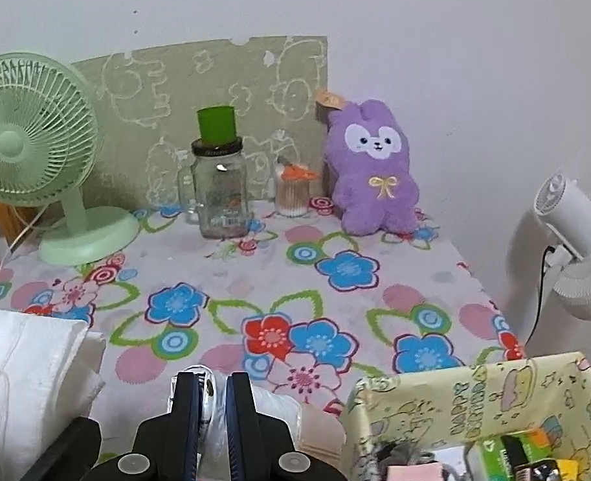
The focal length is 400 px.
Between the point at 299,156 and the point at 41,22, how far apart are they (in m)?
0.501

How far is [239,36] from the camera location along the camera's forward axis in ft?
1.870

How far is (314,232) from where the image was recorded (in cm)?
59.0

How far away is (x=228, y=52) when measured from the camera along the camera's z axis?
0.580 meters

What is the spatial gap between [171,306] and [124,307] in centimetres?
5.9

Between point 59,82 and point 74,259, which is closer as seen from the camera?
point 59,82

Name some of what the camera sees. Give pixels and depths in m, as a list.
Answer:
- yellow box (498, 391): 0.240 m

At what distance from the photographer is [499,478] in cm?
22.3

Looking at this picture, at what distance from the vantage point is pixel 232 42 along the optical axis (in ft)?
1.878

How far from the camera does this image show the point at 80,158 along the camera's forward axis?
43.7cm

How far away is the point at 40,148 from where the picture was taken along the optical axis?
0.392m

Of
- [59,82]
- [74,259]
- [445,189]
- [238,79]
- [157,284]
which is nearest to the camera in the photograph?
[59,82]

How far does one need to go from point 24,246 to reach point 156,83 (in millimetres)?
358

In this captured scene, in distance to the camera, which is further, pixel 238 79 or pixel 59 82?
pixel 238 79

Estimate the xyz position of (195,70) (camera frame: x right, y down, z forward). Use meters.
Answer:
(-0.148, -0.276, 0.586)

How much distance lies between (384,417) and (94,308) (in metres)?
0.359

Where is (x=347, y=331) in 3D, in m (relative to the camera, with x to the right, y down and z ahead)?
(0.056, 0.093, 0.407)

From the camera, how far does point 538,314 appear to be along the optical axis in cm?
70.3
